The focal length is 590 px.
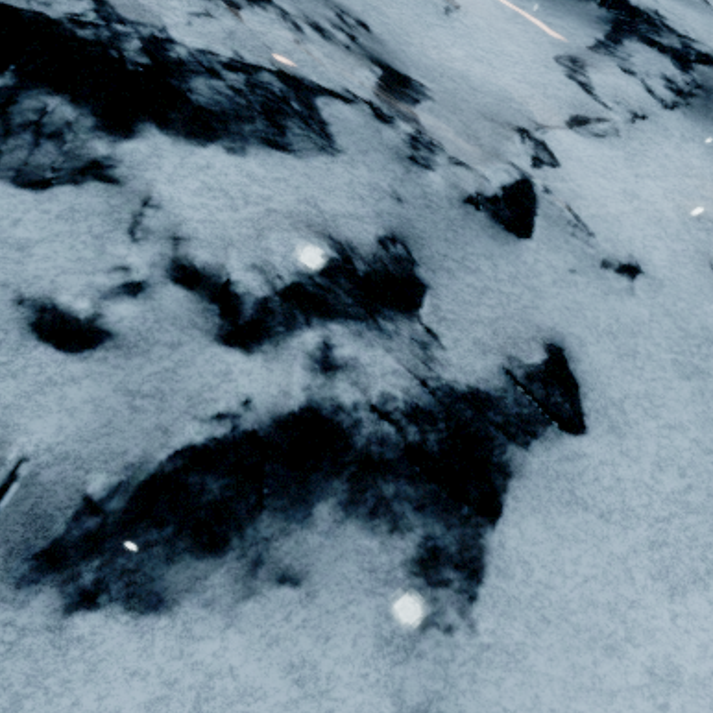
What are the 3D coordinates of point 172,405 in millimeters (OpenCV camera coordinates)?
(-659, 184, 2122)

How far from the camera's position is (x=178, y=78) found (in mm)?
3018

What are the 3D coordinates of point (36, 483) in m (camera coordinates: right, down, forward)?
(-1.00, 0.40, 1.83)

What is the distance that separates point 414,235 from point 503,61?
12.0ft

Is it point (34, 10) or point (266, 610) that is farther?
point (34, 10)

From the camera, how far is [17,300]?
2128mm

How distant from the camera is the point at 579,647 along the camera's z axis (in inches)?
92.6

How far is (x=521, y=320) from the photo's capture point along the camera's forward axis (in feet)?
11.0

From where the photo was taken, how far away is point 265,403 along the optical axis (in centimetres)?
227

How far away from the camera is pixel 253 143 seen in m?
3.06

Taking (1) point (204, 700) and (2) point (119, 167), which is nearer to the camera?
(1) point (204, 700)

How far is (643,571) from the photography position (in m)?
2.72

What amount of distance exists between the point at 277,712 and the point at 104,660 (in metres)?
0.55

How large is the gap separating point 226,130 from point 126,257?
99 centimetres

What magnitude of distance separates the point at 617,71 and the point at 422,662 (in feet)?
22.7

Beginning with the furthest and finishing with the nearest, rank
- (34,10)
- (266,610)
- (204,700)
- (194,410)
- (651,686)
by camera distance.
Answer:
(34,10) > (651,686) > (194,410) > (266,610) > (204,700)

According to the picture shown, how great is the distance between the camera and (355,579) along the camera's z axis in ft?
6.88

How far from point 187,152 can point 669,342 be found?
125 inches

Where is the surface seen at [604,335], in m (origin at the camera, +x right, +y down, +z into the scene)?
(1.54, -0.12, 3.67)

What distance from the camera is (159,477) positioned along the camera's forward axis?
1.98 m

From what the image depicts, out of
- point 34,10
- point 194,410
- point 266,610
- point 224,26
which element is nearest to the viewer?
point 266,610

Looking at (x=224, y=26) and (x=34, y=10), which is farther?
(x=224, y=26)

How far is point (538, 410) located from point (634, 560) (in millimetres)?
841
